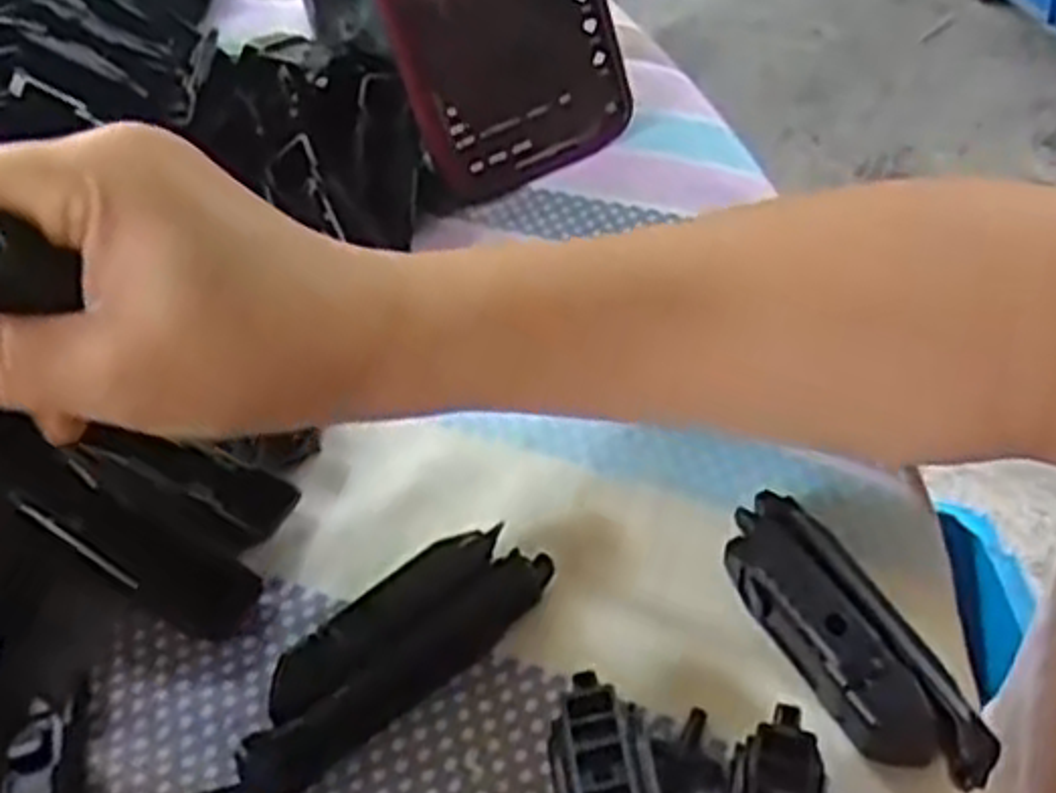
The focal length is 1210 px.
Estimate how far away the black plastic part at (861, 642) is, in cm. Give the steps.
Opposite edges: (742, 507), (968, 792)
Real size ≈ 8.4 cm
Size in pixels = √((968 - 742)² + (792 - 507)²) = 364 px
Distance from the camera = focal length × real size / size in pixels = 1210 × 8.4 / 364 = 27.9 cm
